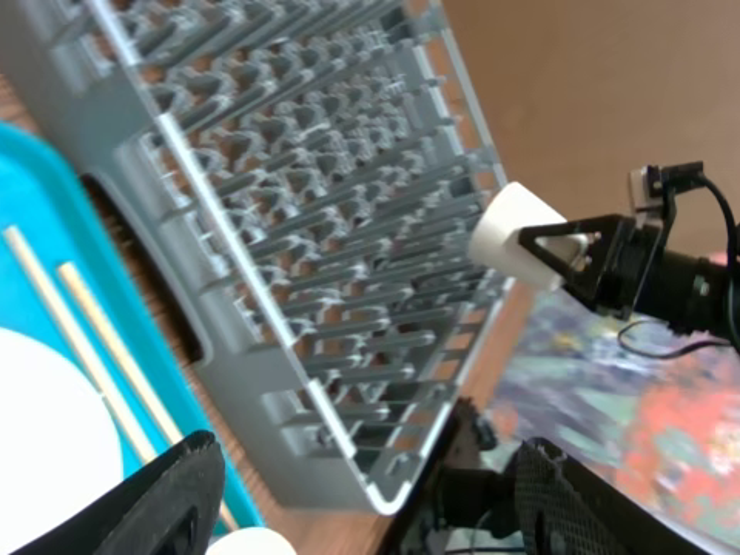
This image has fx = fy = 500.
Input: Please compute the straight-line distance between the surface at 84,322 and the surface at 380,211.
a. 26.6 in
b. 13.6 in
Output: b
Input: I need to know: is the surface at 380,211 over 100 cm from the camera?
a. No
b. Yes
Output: a
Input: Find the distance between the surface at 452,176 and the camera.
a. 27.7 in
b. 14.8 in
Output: a
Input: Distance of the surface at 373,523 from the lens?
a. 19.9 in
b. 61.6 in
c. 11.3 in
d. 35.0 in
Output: a
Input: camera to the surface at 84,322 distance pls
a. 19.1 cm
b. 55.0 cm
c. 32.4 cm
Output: c
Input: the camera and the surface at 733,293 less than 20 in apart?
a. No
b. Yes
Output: b
